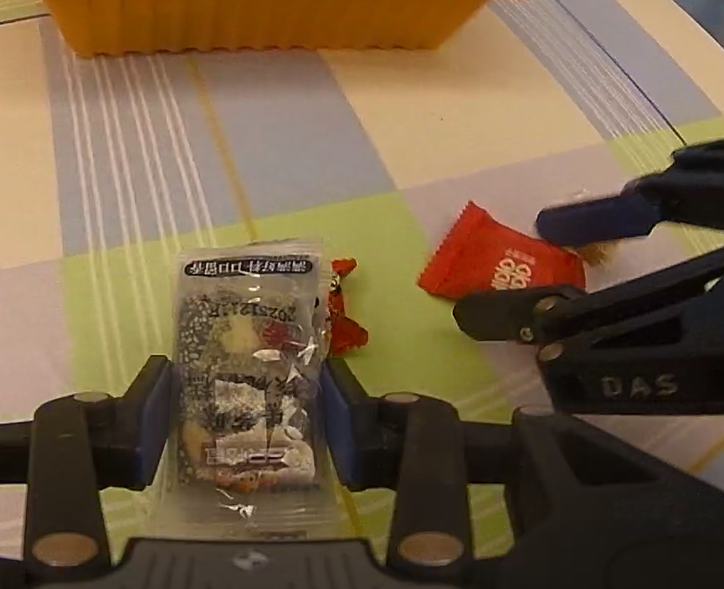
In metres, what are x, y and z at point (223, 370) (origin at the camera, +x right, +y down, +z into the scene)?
(-0.033, 0.019, 0.147)

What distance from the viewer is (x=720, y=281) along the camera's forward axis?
14.7 cm

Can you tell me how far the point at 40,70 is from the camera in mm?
270

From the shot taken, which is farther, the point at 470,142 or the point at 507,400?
the point at 470,142

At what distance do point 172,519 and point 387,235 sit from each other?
160 mm

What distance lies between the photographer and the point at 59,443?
81mm

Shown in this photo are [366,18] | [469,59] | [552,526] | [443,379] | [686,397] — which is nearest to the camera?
[552,526]

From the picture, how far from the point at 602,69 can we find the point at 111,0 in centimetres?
31.2

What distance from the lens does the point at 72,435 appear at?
8.4 cm

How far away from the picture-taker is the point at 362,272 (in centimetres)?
25.0

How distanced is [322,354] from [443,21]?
23.9 cm

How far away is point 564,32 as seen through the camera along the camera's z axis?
1.312 ft

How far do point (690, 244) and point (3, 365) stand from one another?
0.329 meters

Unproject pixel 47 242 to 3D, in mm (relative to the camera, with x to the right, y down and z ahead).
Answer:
(-122, -19, 221)

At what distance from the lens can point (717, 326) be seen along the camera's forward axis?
0.134m

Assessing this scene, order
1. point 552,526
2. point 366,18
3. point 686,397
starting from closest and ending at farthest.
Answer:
point 552,526
point 686,397
point 366,18

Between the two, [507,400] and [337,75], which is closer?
[507,400]

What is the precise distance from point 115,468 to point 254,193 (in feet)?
0.594

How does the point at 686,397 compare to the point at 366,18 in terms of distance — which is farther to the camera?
the point at 366,18

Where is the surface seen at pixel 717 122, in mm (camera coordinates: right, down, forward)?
(262, -111, 387)

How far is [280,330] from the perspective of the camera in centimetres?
15.4

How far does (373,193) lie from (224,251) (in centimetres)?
12.4

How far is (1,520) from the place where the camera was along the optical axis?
0.536ft
